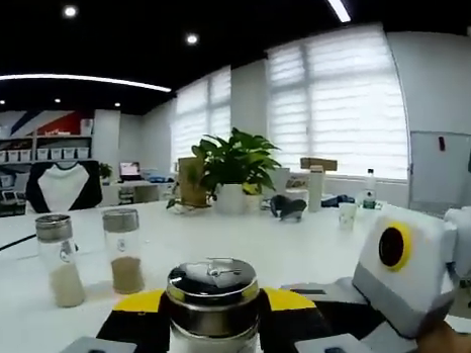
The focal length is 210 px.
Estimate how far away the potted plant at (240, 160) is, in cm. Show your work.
Real span: about 32.1 cm
Edges: (207, 188), (266, 139)
Span in pixels = sqrt((266 - 207)^2 + (188 - 139)^2) = 77 px
Distance = focal length * real span / span in pixels = 210 * 32.1 / 77 = 87.5 cm
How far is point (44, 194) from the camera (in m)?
0.865
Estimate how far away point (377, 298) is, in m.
0.099
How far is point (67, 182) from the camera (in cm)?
93.9
